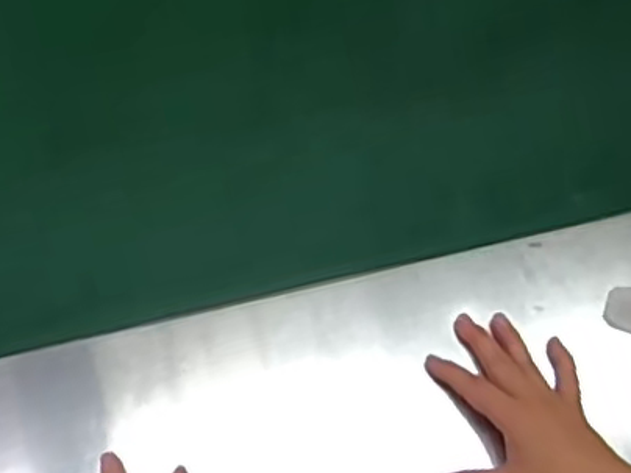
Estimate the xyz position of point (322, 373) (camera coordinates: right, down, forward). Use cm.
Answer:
(0.5, 10.1, 66.7)

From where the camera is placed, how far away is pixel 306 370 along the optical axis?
667 mm

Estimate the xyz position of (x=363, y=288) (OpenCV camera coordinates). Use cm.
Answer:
(3.7, 4.0, 69.8)

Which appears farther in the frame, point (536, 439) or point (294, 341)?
point (294, 341)

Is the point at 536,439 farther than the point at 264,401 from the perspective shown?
No

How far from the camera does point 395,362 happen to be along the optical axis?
0.667 meters

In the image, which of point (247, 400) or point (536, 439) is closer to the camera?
point (536, 439)

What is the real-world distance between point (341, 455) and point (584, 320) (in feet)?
0.696

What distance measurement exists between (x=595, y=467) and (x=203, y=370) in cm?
28.5

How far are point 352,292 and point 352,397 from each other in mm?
83

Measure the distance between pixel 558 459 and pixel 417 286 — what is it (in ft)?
0.579

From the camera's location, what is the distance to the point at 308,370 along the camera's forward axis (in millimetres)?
667

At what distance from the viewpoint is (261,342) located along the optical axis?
67.6 centimetres

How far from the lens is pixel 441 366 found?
659 mm

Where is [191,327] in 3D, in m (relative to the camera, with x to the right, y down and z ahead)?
(-0.092, 0.068, 0.683)

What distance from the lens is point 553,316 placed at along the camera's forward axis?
68.1 centimetres

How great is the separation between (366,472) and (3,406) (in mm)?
261

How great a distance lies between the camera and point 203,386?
0.665 metres

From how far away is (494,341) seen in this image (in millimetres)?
653

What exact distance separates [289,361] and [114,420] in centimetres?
13.1

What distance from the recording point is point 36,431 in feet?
2.131
